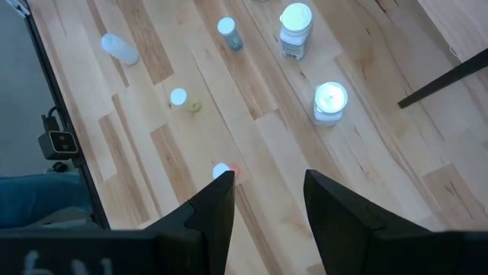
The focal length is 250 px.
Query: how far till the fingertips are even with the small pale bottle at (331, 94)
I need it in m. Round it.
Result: about 0.21 meters
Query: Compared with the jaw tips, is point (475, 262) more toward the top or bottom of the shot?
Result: bottom
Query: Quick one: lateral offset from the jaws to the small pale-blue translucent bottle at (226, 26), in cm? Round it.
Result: left by 4 centimeters
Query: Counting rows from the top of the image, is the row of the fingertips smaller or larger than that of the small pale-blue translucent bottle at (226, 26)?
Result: larger
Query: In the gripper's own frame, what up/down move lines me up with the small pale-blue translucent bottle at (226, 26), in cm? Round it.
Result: up by 8 centimeters
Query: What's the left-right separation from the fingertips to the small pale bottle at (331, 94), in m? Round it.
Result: right by 0.09 meters
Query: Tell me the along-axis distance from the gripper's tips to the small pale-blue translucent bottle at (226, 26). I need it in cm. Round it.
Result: about 30 centimeters
